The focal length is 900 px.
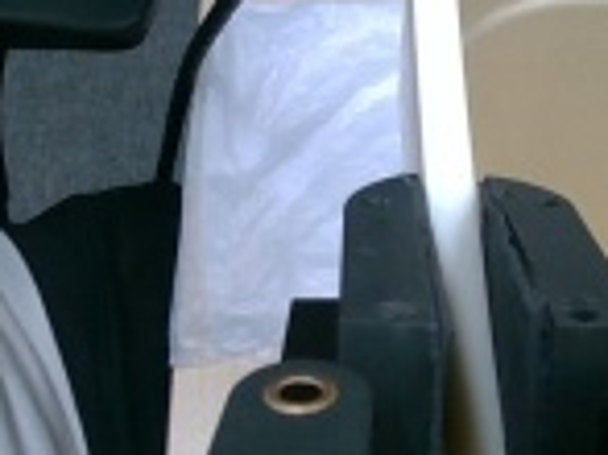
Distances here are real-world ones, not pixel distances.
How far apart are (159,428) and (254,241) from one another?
106mm

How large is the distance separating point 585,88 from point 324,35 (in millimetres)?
339

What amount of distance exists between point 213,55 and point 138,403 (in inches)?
7.70

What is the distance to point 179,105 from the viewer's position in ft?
1.742

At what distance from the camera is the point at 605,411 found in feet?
0.250

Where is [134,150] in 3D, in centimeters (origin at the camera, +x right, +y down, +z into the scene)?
(-23.0, -10.6, 125.0)

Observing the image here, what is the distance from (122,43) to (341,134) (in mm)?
125

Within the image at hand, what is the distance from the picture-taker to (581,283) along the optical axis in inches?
3.20

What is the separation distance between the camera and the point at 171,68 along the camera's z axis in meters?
1.310

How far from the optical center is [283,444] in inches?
2.62

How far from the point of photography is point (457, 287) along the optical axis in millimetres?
99

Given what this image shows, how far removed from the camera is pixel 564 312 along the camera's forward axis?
0.076 metres

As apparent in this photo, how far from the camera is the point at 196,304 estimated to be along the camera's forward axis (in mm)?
444

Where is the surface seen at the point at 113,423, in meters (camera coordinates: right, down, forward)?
(-0.095, 0.099, 0.468)

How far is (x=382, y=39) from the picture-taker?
0.519 metres

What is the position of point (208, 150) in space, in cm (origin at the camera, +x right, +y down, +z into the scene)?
(-5.0, -4.1, 48.7)
